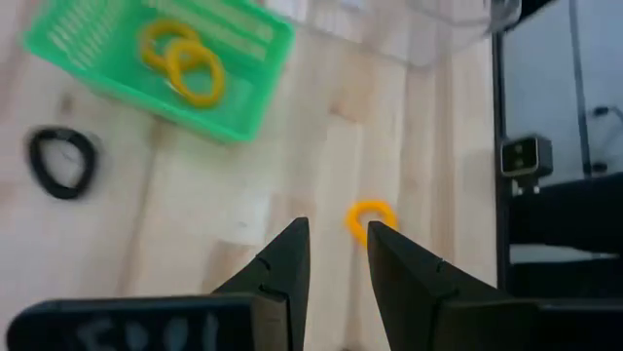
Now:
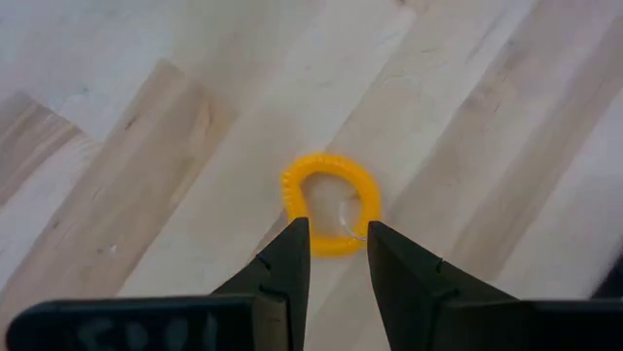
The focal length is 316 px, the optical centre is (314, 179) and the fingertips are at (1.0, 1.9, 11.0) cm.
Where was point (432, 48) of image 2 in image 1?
[377, 138]
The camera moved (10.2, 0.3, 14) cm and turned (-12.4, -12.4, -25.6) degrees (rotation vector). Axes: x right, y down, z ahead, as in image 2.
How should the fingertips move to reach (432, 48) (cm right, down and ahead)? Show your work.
Match in image 1: (377, 138)
Lens distortion: small
Corrected for the turn = (377, 138) rotated by (12.4, 12.4, 25.6) degrees = (485, 114)
Parallax in y = 114 - 48 = 66 px
Pixels from centre = 114 - 179 = -65 px
Depth = (focal length * move down - pixels from centre * move ahead) / parallax = (316 * 0.3 - (-65) * 14) / 66 = (94.8 - (-910)) / 66 = 1004.8 / 66 = 15.2 cm
Right of the camera = (x - centre x) * depth / focal length = (432 - 314) * 15.2 / 316 = 5.7 cm
Down from the camera = (y - centre y) * depth / focal length = (48 - 179) * 15.2 / 316 = -6.3 cm
From the fingertips = (right, down, depth) - fingertips = (5.7, -6.3, 15.2) - (1.0, 1.9, 11.0) = (4.7, -8.2, 4.2) cm
Between the fingers? no
